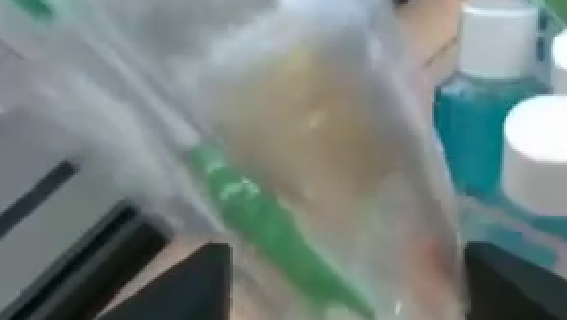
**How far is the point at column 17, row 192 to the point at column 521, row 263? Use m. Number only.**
1.68

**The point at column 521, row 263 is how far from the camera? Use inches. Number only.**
4

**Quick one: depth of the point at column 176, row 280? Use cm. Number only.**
9

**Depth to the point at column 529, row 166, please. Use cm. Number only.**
15

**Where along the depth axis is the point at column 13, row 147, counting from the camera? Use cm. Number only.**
176

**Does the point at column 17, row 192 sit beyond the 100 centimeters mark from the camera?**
Yes.

